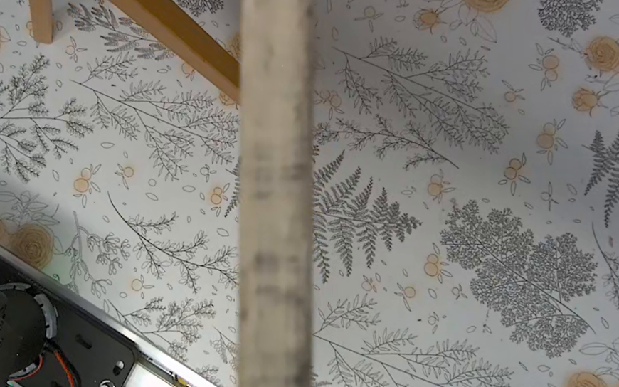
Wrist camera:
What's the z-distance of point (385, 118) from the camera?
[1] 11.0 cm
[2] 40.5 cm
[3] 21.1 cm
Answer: [2]
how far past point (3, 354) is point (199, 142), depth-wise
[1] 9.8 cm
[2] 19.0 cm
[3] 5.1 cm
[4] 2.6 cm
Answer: [1]
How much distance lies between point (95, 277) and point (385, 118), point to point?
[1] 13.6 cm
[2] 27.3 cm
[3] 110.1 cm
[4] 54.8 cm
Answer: [2]
